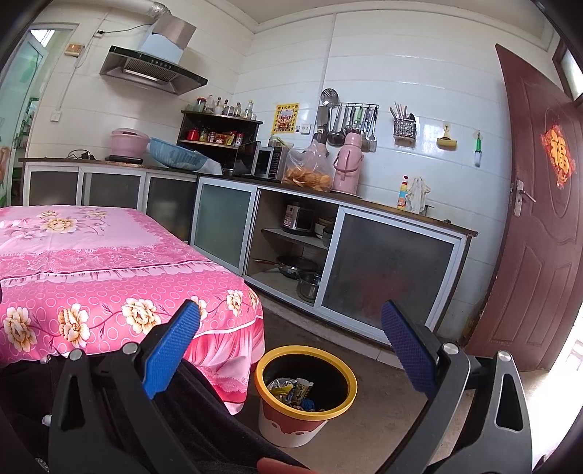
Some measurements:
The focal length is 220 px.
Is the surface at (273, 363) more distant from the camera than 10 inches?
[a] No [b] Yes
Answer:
b
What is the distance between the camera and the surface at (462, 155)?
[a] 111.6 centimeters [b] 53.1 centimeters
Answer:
a
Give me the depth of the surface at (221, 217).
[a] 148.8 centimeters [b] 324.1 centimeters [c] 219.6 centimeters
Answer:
a
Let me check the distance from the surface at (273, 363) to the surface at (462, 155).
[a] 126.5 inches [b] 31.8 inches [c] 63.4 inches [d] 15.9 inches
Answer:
c
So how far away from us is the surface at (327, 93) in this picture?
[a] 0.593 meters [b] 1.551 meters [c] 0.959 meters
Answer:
b
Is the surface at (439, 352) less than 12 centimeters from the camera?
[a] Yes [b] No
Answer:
a
